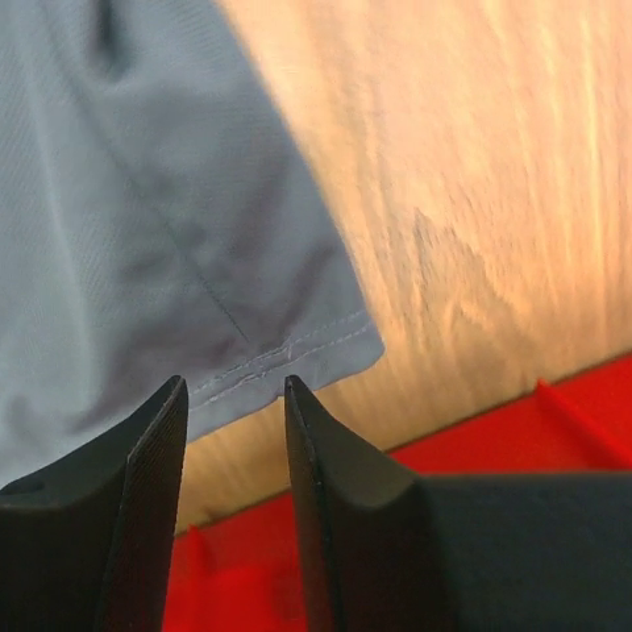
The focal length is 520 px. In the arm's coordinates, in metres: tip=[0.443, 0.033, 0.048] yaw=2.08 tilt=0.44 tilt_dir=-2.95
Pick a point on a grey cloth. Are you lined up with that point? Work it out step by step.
Grey cloth: pixel (79, 216)
Spot straight below the gripper: (224, 344)
Gap right in the image ≈ -0.040 m
Gap up in the image ≈ 0.044 m
Image right, in the arm's axes = (cos(yaw), sin(yaw)) = (cos(2.08), sin(2.08)) = (-0.487, 0.873)
Image up, in the arm's axes = (-sin(yaw), cos(yaw)) = (-0.873, -0.487)
Move = gap right * image right + gap up * image up = -0.040 * (-0.487, 0.873) + 0.044 * (-0.873, -0.487) = (-0.019, -0.056) m
Target = tip + move = (0.443, 0.033) + (-0.019, -0.056) = (0.424, -0.023) m
Length of the move = sqrt((-0.019)^2 + (-0.056)^2) = 0.059 m
Lined up (within 0.02 m)? 0.059 >= 0.02, so no
